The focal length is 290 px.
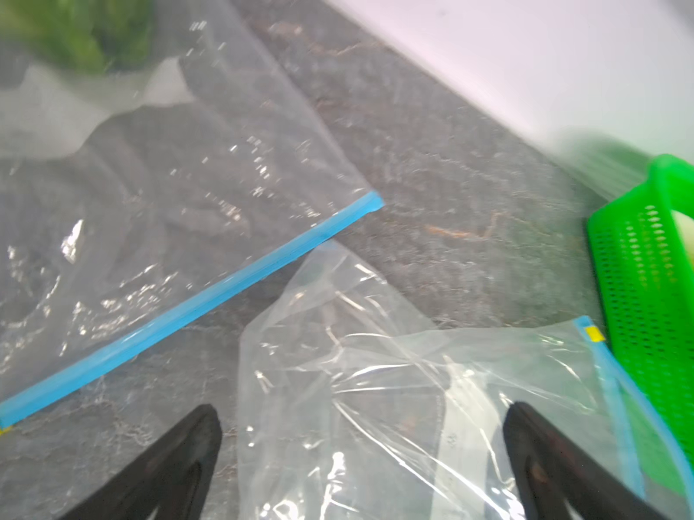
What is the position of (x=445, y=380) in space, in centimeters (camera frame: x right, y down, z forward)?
(8.8, 10.1, 25.9)

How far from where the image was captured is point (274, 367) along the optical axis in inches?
8.31

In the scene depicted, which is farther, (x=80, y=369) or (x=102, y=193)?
(x=102, y=193)

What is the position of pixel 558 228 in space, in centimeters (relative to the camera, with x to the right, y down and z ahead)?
(28.2, -3.9, 37.8)

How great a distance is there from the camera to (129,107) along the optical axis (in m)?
0.218

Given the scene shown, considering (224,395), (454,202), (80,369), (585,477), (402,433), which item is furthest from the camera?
(454,202)

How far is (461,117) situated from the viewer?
36.0cm

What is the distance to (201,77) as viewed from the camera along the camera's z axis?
0.244m

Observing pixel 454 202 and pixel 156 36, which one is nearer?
pixel 156 36

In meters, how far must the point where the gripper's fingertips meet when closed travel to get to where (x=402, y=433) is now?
0.164

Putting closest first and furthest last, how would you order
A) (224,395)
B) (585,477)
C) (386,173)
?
(585,477)
(224,395)
(386,173)

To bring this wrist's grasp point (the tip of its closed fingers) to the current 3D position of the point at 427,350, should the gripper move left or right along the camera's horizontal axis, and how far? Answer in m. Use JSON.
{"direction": "right", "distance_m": 0.069}

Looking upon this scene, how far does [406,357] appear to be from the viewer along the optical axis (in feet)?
0.822

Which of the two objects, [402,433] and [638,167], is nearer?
[402,433]

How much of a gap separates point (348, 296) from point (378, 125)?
17.5 cm

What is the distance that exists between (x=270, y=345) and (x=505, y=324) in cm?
23.8

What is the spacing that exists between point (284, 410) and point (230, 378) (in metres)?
0.043

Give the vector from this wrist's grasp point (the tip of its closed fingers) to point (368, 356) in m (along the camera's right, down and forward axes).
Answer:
(0.015, 0.024, 0.142)

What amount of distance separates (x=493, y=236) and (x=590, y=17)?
0.245 metres

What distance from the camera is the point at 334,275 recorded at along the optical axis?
0.245 m

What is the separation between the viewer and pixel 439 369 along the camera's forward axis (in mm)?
259

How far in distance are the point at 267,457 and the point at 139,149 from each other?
8.64 inches

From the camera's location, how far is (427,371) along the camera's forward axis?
0.835 ft

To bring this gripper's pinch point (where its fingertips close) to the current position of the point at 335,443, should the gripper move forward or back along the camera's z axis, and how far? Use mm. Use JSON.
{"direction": "forward", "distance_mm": 117}

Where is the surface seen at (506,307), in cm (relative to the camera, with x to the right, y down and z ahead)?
(17.1, 4.8, 30.8)

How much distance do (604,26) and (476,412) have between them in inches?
16.16

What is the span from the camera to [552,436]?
0.247 feet
